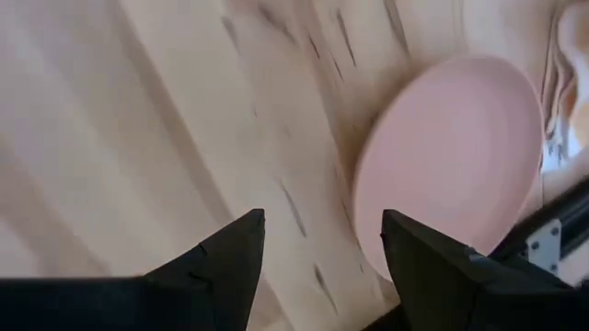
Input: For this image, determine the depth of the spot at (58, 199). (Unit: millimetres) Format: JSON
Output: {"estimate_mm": 166}
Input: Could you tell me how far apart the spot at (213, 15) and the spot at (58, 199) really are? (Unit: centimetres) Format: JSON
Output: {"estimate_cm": 13.6}
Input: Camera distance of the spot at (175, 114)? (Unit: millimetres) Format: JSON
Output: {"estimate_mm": 175}
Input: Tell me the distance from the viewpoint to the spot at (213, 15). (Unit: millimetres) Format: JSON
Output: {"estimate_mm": 167}
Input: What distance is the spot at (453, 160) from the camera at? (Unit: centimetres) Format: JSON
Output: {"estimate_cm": 27.0}
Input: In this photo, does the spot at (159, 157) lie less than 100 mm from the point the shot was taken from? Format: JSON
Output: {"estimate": false}
